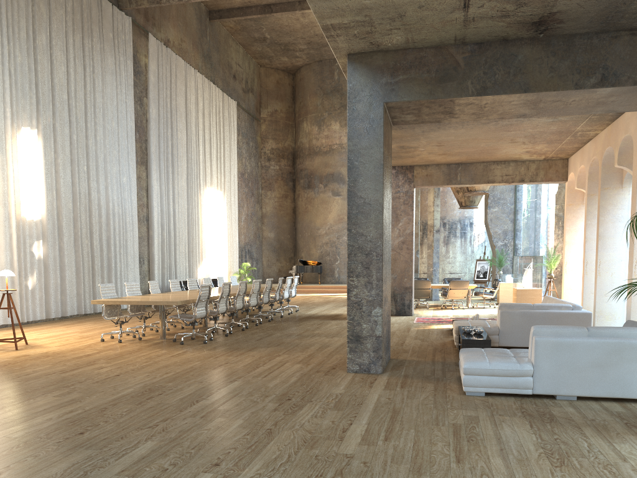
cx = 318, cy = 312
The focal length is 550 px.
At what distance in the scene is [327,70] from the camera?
2741cm

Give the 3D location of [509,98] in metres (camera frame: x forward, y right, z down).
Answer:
(6.34, 2.22, -2.49)

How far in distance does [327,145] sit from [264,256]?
659 cm

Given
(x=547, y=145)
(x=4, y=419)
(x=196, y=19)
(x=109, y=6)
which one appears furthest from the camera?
(x=196, y=19)

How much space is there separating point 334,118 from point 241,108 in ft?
15.6

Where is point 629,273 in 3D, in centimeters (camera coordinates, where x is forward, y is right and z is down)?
(876, 499, -63)

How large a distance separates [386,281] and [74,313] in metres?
9.87

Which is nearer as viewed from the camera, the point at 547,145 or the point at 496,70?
the point at 496,70

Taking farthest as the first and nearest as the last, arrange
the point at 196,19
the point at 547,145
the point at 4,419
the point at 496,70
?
the point at 196,19 > the point at 547,145 > the point at 496,70 > the point at 4,419

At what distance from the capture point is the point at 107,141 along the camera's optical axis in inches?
600

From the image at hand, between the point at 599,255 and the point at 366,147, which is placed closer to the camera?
the point at 366,147

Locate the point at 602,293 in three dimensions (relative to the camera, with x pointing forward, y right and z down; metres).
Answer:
(10.60, 5.51, -0.38)

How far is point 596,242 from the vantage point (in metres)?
10.6

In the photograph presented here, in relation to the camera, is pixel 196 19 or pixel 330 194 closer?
pixel 196 19

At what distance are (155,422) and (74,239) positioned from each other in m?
10.8

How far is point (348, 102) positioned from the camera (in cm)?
657

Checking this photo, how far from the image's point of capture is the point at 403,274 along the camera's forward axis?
46.6 ft

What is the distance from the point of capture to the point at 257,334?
10.6m

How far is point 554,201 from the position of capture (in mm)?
37342

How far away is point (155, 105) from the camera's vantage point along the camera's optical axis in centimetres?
1776

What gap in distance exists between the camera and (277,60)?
27.5m

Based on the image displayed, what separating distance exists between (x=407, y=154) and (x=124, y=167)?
8.55m

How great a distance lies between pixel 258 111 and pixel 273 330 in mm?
20149
